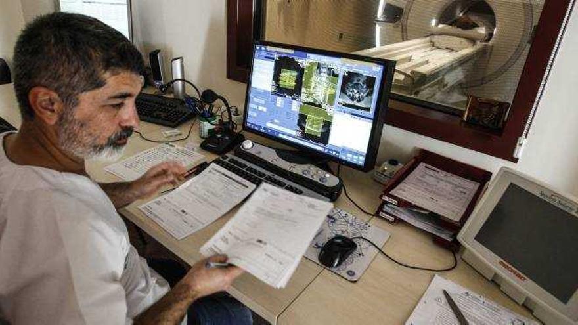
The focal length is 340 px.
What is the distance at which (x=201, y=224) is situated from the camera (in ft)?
3.03

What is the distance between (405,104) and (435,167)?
0.27 m

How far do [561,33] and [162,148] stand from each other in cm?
133

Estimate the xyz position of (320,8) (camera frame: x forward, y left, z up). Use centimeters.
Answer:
(167, -16, 77)

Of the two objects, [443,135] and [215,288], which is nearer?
[215,288]

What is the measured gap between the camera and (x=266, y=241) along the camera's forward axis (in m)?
0.78

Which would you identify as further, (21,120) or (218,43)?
(218,43)

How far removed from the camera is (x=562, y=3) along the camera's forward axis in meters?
0.85

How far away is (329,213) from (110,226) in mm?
593

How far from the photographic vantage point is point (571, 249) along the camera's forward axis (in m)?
0.71

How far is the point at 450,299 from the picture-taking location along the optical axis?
76 centimetres

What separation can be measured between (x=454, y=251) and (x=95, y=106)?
95cm

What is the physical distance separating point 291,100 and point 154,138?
2.12 feet

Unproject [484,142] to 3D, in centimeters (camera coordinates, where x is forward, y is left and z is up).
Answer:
(105, -61, 6)

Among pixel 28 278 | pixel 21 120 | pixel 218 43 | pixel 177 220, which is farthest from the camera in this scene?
pixel 218 43

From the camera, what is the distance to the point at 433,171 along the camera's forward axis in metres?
1.14

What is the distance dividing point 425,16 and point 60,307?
1584 mm

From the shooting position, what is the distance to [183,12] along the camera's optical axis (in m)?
1.70

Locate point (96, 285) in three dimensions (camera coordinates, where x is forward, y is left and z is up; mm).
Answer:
(598, 342, -219)

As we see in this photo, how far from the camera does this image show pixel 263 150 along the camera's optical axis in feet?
4.06

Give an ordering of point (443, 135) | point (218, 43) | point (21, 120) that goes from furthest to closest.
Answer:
point (218, 43), point (443, 135), point (21, 120)

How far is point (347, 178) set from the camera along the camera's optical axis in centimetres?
124

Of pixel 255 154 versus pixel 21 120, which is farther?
pixel 255 154
